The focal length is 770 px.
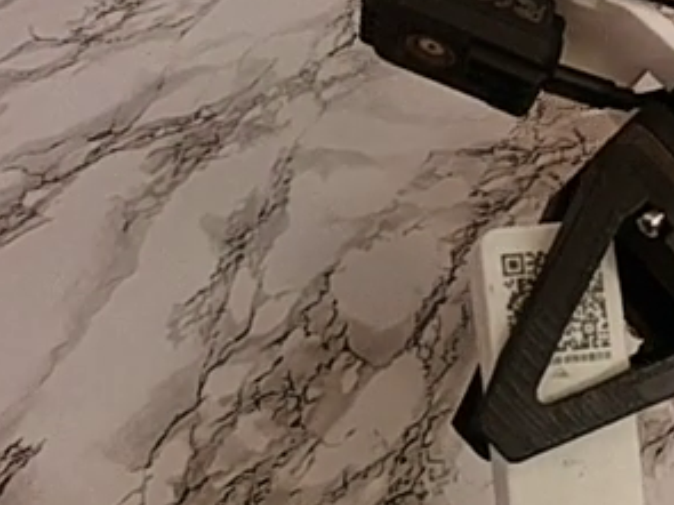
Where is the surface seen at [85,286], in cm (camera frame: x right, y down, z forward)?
(-11.6, 1.5, 34.3)

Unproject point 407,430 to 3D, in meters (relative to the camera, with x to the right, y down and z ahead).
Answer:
(0.028, 0.072, 0.304)

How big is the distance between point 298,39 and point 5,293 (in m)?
0.23

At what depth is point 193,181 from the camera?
0.39 m

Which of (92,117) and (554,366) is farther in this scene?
(92,117)

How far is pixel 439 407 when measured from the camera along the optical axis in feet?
1.02

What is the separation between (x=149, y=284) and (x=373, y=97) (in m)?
0.17

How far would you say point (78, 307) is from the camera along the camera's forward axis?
33.6cm

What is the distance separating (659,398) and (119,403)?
219mm

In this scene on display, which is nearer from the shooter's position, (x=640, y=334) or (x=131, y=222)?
(x=640, y=334)

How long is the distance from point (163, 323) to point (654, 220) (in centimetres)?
22.5

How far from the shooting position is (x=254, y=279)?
0.35m

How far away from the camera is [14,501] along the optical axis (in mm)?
277

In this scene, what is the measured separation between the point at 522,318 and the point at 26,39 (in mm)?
405

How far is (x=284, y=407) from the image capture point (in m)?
0.31

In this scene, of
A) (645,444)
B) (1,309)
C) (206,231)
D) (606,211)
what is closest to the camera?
(606,211)

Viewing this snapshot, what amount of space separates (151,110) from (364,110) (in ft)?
0.39

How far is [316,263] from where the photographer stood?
35.7 cm

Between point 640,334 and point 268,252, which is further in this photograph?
point 268,252

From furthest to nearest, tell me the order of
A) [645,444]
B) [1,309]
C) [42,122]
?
[42,122], [1,309], [645,444]

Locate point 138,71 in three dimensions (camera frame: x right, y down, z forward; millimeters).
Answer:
(-119, -106, 441)

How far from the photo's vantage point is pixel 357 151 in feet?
1.33

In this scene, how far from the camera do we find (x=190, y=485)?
0.938 ft
